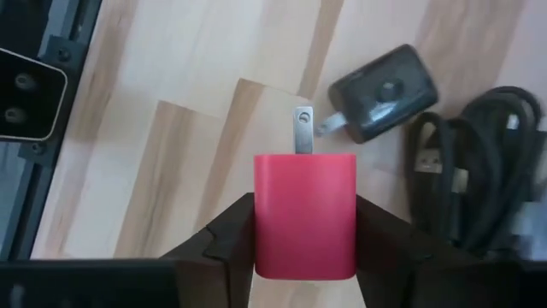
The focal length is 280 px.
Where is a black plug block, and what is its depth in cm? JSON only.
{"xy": [379, 97], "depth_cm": 12.2}
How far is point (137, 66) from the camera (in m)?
0.170
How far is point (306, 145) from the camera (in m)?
0.096
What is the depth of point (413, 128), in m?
0.145
